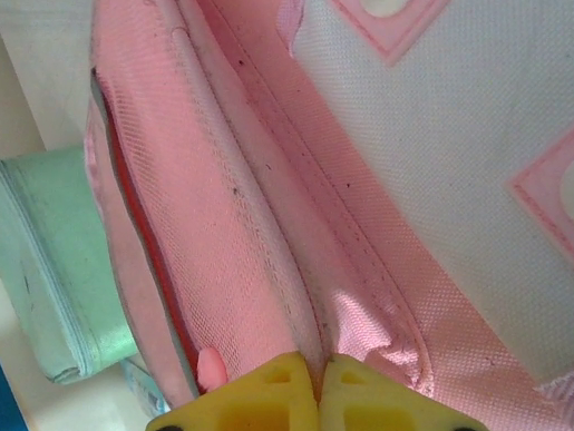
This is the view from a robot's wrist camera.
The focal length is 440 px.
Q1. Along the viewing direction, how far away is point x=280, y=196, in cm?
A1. About 10.7 cm.

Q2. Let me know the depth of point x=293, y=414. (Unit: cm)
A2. About 6.7 cm.

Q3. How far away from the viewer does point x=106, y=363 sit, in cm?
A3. About 42.1 cm.

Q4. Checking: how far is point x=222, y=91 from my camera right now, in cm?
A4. About 11.9 cm.

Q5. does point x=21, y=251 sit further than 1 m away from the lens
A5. Nope.

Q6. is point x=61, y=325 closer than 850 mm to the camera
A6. Yep.

